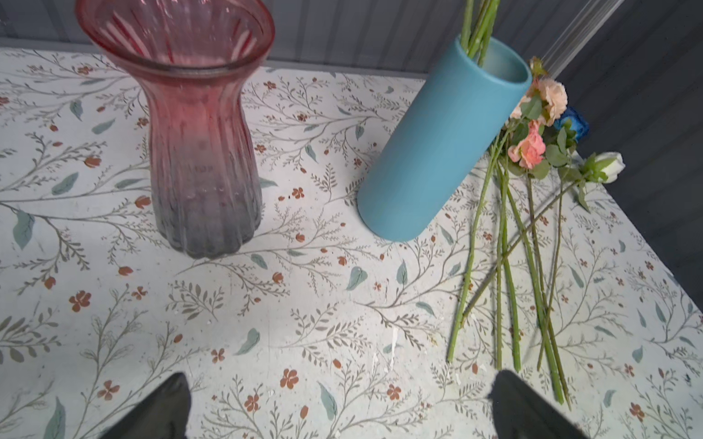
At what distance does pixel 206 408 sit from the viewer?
0.259 meters

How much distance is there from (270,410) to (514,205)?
0.442m

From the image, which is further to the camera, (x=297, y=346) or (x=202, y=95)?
(x=297, y=346)

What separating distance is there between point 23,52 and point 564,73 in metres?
0.962

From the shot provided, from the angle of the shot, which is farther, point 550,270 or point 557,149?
point 557,149

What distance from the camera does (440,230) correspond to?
0.435 metres

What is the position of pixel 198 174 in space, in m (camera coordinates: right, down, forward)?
(-0.117, -0.032, 0.230)

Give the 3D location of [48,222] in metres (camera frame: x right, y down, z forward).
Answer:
(-0.295, 0.003, 0.288)

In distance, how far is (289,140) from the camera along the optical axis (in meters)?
0.432

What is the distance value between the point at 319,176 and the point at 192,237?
0.619 ft

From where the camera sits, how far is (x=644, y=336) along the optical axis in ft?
1.484

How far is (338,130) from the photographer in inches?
18.59

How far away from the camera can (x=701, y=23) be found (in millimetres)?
507

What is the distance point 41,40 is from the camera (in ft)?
1.329

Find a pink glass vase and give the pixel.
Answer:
(191, 128)

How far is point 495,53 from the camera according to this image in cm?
27.0

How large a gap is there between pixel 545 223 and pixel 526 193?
0.055m

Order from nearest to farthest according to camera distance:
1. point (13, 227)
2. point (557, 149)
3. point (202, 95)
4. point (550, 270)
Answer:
point (202, 95) → point (13, 227) → point (550, 270) → point (557, 149)
